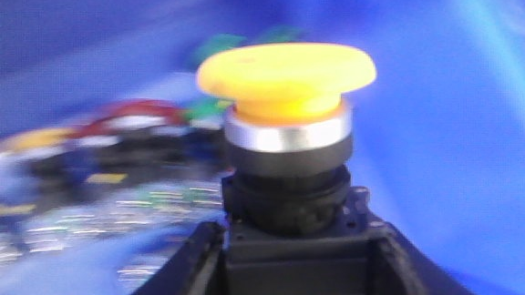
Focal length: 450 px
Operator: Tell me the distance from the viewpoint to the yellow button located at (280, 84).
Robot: About 8.9 cm.
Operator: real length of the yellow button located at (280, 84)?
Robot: About 3.7 cm.
